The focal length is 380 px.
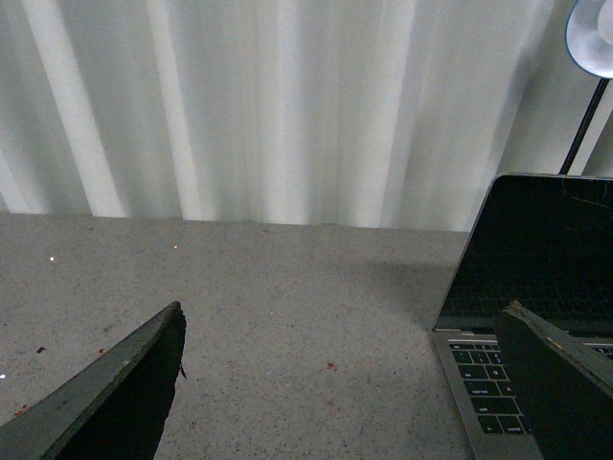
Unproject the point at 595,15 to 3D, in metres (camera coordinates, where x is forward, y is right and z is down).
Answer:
(0.386, 0.293, -0.224)

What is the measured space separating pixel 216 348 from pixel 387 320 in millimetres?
199

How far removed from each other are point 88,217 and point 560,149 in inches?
29.50

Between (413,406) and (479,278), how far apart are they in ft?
0.459

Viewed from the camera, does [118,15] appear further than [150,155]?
No

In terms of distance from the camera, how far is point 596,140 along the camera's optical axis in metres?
0.558

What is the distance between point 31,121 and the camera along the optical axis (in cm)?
56.7

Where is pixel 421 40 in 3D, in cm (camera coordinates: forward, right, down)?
(48.6, 14.8, -25.1)

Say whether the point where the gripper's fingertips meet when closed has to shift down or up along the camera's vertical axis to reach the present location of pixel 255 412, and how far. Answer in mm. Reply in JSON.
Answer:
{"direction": "down", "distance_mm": 138}

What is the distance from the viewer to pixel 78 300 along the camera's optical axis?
0.457 meters

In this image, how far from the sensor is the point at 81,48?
495mm

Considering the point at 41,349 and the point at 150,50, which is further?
the point at 150,50

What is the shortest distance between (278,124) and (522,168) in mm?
393

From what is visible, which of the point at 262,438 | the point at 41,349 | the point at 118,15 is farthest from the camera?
the point at 118,15

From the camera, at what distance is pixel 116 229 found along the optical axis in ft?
1.965

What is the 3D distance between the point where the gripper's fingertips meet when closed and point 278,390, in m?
0.294

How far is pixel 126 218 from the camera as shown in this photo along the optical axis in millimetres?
626

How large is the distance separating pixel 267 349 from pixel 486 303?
0.775ft

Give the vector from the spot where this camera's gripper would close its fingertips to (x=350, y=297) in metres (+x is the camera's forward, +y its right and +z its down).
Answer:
(0.386, 0.047, 0.057)

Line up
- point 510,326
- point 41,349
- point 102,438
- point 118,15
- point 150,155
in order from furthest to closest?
point 150,155 > point 118,15 > point 41,349 > point 510,326 > point 102,438

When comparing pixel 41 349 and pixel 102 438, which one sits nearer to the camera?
pixel 102 438

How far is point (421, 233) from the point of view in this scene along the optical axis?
2.082ft

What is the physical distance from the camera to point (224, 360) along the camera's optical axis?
391 millimetres

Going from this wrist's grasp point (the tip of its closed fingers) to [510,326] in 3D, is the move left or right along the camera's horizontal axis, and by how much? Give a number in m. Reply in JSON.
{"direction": "right", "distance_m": 0.042}

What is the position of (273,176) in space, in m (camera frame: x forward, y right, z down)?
(0.589, -0.051, -0.091)

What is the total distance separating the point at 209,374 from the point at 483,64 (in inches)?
20.18

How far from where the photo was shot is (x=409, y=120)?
0.544 meters
